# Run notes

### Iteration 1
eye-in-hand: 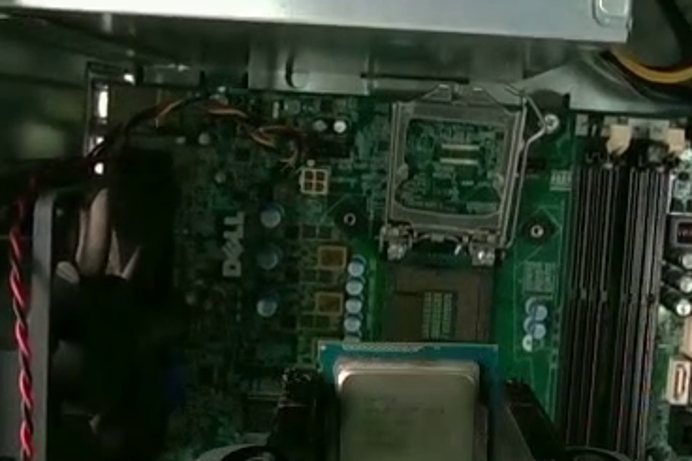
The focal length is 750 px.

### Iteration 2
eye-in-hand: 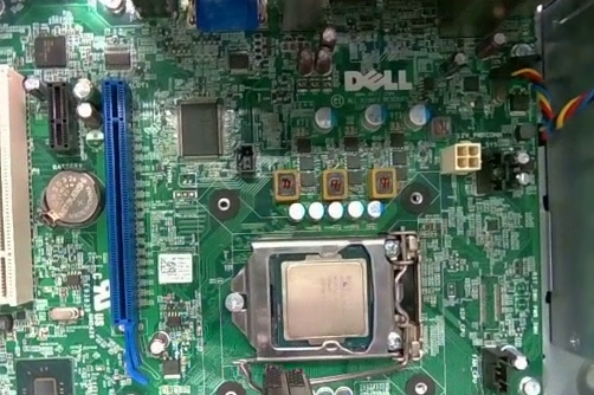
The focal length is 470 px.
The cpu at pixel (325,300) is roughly 3.2 cm across.
